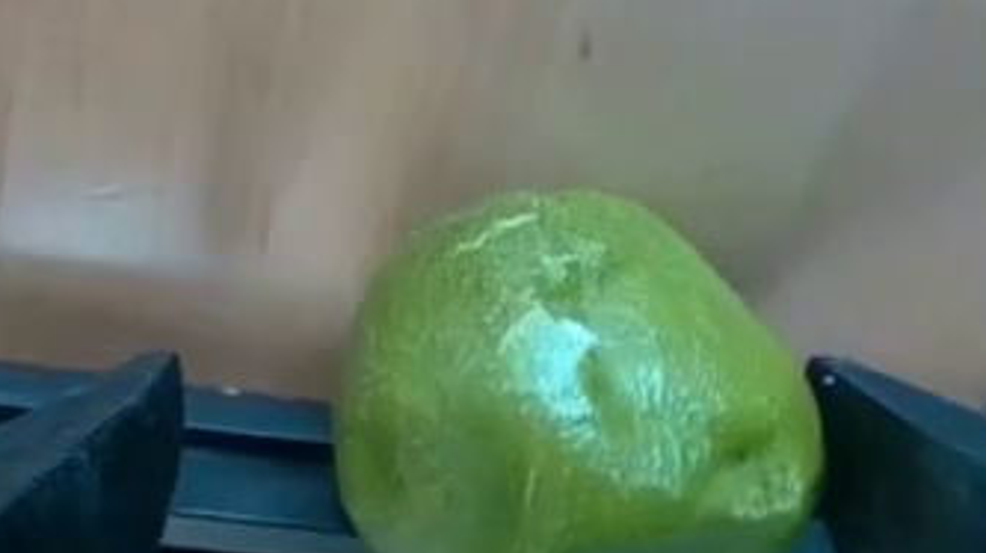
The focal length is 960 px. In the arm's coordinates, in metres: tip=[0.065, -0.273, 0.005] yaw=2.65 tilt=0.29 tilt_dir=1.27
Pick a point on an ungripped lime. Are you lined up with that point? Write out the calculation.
Ungripped lime: at (581, 421)
Going straight down, the gripper lands at: (461, 396)
Offset right in the picture ≈ 0.009 m
Offset up in the picture ≈ 0.014 m (as if seen from straight overhead; perspective puts the point's pixel below the landing spot)
Picture right, in the arm's axes = (cos(yaw), sin(yaw)) = (cos(2.65), sin(2.65)) = (-0.882, 0.472)
Picture up, in the arm's axes = (-sin(yaw), cos(yaw)) = (-0.472, -0.882)
Move = offset right × picture right + offset up × picture up = 0.009 × (-0.882, 0.472) + 0.014 × (-0.472, -0.882) = (-0.015, -0.008) m
New position = tip + move = (0.065, -0.273) + (-0.015, -0.008) = (0.050, -0.281) m
Distance to move = √((-0.015)² + (-0.008)²) = 0.017 m
Lined up (within 0.02 m)? 0.017 < 0.02, so yes
